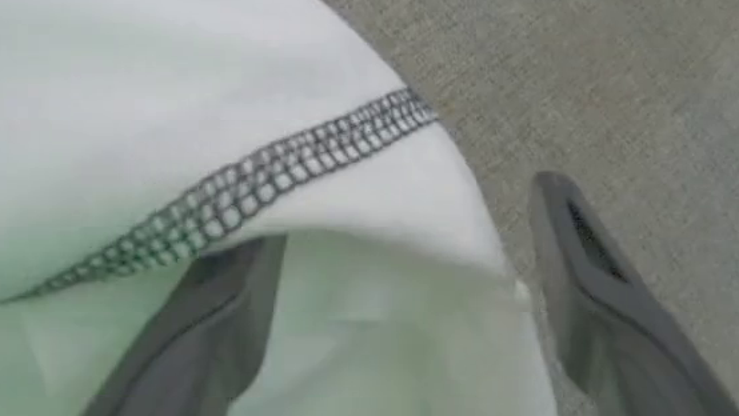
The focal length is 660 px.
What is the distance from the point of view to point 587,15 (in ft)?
0.555

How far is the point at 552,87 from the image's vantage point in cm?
16.0

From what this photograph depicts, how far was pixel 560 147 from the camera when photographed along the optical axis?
157mm

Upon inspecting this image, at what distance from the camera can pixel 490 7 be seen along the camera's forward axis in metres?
0.159

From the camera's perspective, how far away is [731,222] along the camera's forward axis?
17.2 centimetres

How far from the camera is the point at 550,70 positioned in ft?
0.527

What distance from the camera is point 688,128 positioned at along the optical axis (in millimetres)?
174

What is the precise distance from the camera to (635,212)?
161mm
